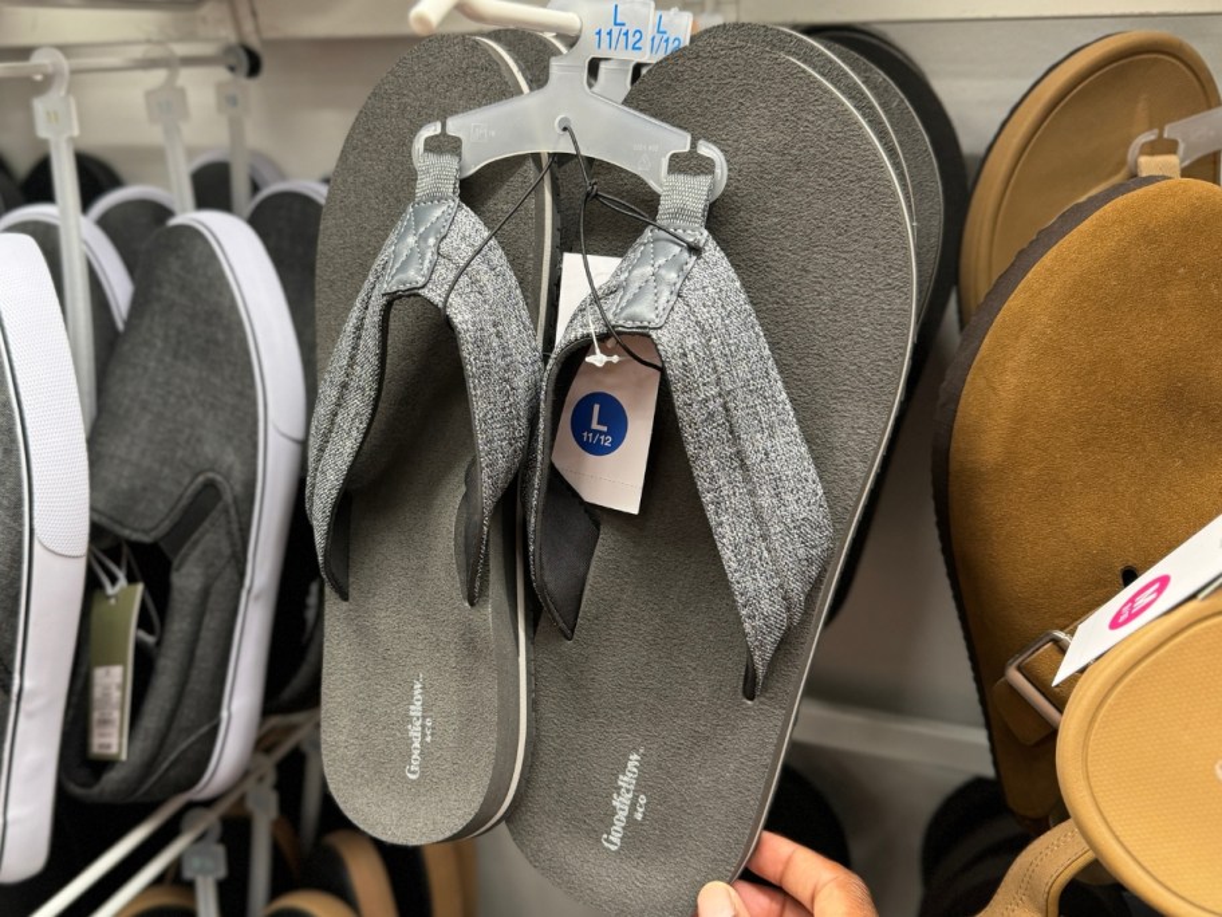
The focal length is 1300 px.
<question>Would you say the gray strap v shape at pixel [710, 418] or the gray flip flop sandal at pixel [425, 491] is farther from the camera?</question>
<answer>The gray flip flop sandal</answer>
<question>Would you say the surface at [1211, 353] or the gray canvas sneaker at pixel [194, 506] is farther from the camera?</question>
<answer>The gray canvas sneaker at pixel [194, 506]</answer>
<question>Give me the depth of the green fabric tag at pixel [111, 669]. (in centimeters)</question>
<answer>Around 55.5 cm</answer>
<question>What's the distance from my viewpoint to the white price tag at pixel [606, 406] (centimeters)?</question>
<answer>Around 48.7 cm</answer>
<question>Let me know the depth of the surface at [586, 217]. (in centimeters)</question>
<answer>Around 49.4 cm</answer>
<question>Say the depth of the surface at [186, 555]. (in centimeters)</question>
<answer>Around 54.7 cm</answer>
